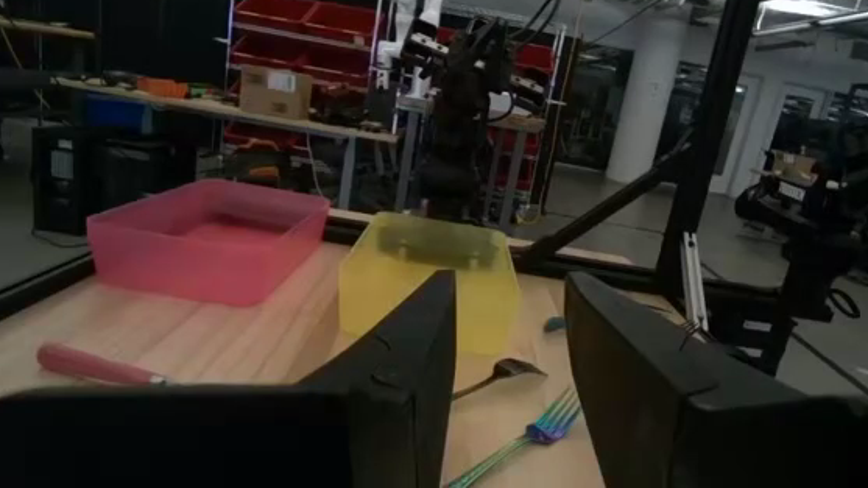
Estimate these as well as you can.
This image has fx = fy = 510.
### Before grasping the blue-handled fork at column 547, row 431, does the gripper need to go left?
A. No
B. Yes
A. No

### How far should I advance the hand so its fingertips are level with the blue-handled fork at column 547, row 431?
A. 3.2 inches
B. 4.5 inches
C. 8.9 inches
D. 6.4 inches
C. 8.9 inches

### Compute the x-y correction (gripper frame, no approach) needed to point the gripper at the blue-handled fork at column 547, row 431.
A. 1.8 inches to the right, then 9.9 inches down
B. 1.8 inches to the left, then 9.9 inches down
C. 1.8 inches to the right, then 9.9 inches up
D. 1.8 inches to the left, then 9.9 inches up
A. 1.8 inches to the right, then 9.9 inches down

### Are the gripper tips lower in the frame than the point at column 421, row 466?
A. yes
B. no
B. no

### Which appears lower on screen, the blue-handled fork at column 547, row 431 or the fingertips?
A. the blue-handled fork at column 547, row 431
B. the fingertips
A. the blue-handled fork at column 547, row 431

